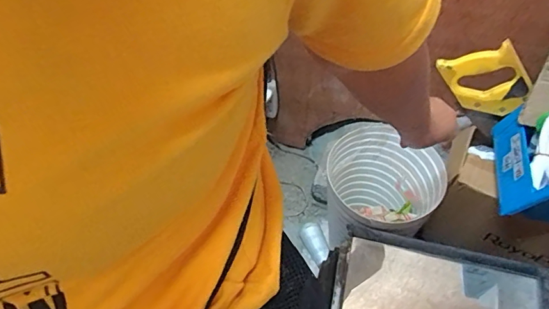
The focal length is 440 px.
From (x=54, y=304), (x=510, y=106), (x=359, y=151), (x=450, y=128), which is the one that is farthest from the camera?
(x=359, y=151)

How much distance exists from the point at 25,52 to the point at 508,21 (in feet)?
2.839

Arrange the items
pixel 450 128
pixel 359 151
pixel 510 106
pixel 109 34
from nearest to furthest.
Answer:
pixel 109 34, pixel 450 128, pixel 510 106, pixel 359 151

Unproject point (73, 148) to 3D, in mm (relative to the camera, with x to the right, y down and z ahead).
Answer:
(-64, -1, 142)

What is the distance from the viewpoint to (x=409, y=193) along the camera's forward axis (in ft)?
2.961

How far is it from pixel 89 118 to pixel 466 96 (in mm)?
757

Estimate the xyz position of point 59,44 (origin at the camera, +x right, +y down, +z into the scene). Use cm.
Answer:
(-6.1, -3.1, 13.0)

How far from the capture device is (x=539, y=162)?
2.256ft

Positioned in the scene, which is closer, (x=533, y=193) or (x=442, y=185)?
(x=533, y=193)

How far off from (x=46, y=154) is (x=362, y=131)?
75.9 cm

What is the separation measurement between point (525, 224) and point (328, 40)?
682 mm

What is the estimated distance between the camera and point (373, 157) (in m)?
0.912

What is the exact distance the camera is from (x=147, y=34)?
0.445ft

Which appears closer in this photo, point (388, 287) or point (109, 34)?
point (109, 34)

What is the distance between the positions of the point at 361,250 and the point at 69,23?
0.645 meters

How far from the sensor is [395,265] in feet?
4.751

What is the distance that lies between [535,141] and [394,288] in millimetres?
969

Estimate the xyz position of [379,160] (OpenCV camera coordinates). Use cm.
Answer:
(22.1, 1.6, 91.6)

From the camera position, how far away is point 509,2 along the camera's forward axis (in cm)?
78.2

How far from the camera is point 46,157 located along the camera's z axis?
13.9 centimetres

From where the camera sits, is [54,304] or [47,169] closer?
[47,169]

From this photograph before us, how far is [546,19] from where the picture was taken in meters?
0.781

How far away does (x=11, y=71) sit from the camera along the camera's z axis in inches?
5.08
